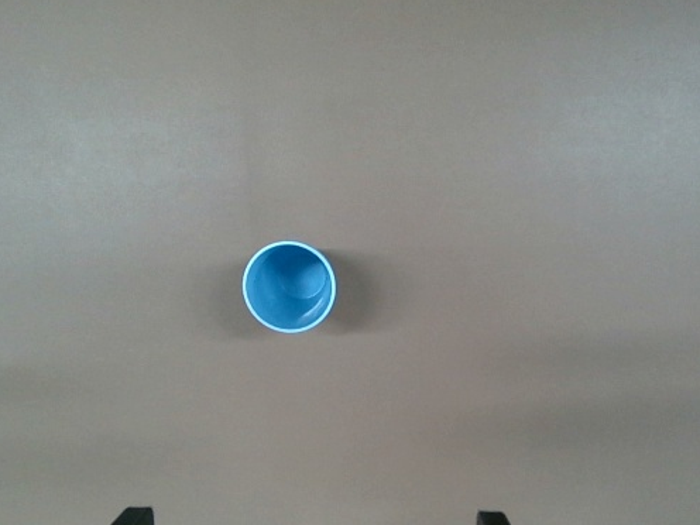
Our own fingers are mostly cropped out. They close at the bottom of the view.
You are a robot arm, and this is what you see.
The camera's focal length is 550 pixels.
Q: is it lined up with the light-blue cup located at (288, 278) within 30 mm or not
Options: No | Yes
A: No
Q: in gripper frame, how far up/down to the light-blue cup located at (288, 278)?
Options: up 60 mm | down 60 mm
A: up 60 mm
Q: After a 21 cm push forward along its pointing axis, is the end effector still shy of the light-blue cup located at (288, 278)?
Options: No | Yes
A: Yes
